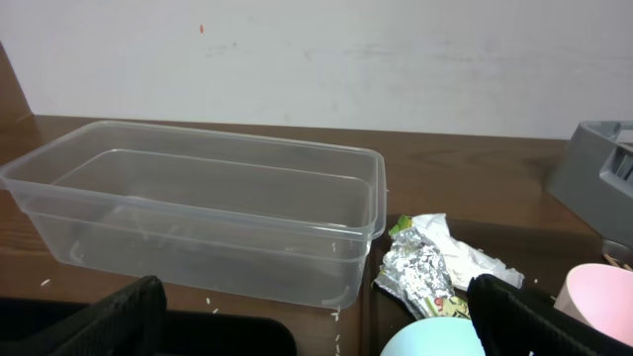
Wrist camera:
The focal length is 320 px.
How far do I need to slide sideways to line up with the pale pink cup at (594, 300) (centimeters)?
Probably 17.9 cm to the right.
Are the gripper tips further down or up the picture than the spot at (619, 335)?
In the picture, the gripper tips appear further up.
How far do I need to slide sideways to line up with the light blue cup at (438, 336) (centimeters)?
Probably 8.3 cm to the right.
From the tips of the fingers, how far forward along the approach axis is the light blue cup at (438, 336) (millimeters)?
Roughly 78 mm.
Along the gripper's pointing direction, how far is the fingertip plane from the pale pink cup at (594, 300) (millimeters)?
About 80 mm.
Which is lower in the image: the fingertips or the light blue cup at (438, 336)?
The light blue cup at (438, 336) is lower in the image.
